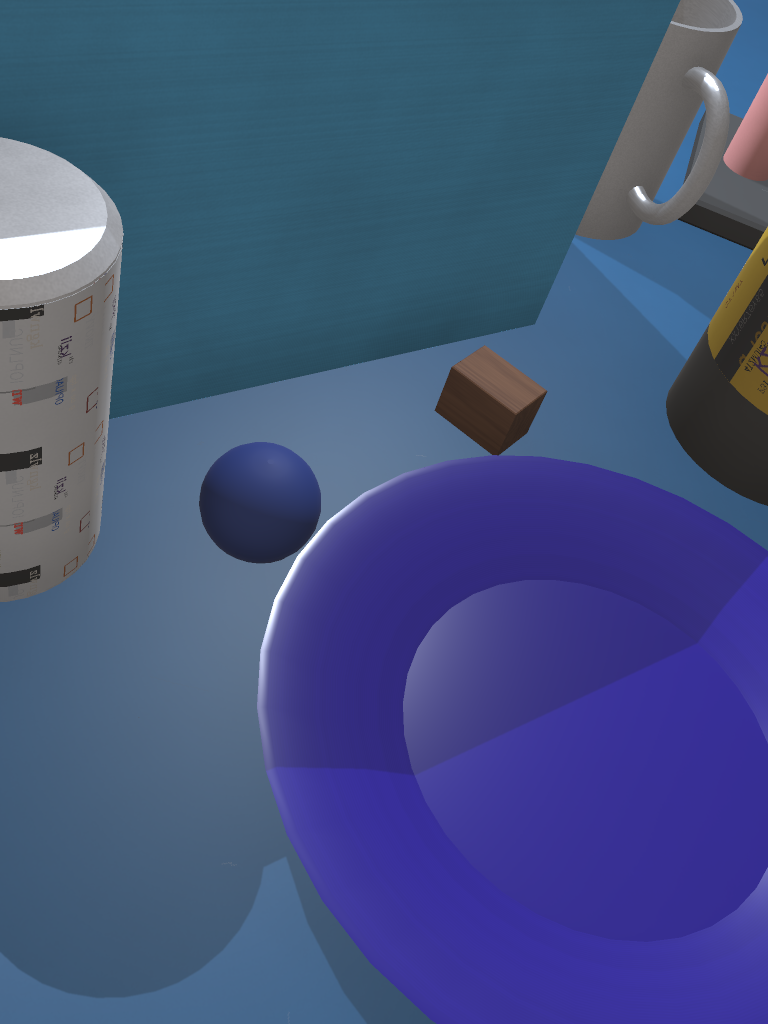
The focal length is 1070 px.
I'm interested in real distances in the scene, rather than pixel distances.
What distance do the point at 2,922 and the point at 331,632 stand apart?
121 millimetres

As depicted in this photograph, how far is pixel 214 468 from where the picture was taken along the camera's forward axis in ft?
1.120

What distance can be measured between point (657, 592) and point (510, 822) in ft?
0.372

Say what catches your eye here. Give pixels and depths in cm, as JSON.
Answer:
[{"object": "plate", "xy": [531, 743], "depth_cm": 33.5}, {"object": "ball", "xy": [260, 502], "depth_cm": 33.1}]

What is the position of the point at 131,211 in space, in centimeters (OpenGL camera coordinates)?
(-7.6, 9.1, -32.2)

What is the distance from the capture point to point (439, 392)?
440 mm

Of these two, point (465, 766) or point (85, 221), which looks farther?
point (465, 766)

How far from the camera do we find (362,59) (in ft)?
1.066

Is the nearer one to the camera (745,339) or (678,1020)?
(678,1020)

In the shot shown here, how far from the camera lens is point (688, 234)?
0.575 m

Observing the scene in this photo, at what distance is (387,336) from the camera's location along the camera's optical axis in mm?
436

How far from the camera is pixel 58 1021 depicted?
0.256 metres

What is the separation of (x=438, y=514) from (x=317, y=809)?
0.123m

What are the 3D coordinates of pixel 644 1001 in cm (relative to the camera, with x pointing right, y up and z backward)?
(6.9, -13.0, -28.4)

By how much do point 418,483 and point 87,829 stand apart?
0.161m

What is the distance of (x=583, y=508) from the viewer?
0.397m

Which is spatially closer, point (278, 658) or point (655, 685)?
point (278, 658)

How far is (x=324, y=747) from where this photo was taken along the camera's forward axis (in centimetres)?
30.6
